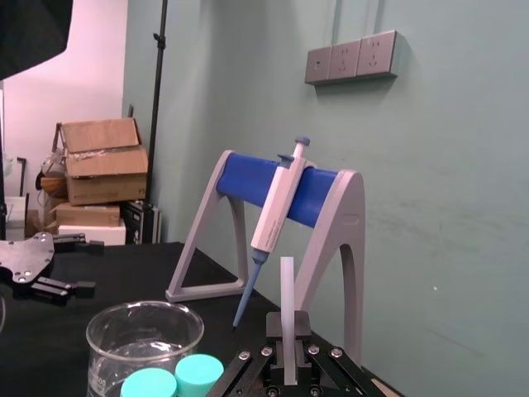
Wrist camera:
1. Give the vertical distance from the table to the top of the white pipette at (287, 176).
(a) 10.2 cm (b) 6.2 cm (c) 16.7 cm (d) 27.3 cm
d
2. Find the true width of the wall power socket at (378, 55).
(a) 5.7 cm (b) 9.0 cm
b
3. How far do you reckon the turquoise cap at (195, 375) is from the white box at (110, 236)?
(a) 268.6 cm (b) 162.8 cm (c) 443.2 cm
b
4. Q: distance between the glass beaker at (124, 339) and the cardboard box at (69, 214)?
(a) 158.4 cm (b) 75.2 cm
a
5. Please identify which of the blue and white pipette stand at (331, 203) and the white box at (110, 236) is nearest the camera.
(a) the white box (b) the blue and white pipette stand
b
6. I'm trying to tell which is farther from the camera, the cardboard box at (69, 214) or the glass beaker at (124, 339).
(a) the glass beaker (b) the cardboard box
b
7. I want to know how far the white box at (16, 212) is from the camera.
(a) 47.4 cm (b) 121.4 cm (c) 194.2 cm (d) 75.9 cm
b
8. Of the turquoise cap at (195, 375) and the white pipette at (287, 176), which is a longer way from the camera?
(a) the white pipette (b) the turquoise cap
a
